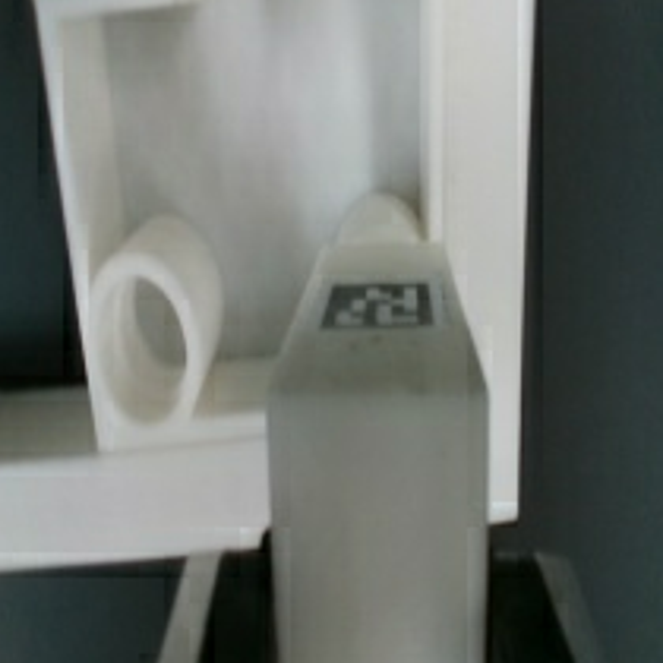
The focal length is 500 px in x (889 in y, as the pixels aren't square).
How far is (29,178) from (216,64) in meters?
0.065

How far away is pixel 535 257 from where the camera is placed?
162 mm

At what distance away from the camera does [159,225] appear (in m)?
0.157

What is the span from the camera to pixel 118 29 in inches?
5.99

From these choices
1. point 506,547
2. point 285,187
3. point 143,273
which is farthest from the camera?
point 506,547

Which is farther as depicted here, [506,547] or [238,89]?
[506,547]

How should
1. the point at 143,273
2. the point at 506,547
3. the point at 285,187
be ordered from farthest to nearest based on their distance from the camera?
the point at 506,547
the point at 285,187
the point at 143,273

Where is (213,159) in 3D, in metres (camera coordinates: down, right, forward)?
(-0.031, -0.037, 0.159)

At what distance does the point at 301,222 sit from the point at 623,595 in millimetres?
143

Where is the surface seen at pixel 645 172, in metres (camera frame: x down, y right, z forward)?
(-0.028, 0.099, 0.155)

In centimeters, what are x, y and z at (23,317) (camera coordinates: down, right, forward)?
(-0.3, -10.4, 17.3)

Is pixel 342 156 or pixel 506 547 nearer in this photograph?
pixel 342 156

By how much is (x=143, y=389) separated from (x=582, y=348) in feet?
0.472

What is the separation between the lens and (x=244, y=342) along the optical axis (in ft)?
0.559

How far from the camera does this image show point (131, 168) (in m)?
0.160

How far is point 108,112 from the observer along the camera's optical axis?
0.508 ft

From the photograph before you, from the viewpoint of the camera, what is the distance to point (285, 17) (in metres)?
0.150

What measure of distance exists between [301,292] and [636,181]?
0.109 meters

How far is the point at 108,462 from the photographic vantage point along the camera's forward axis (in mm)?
150

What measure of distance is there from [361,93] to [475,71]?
0.039 meters

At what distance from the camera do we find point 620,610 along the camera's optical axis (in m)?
0.187
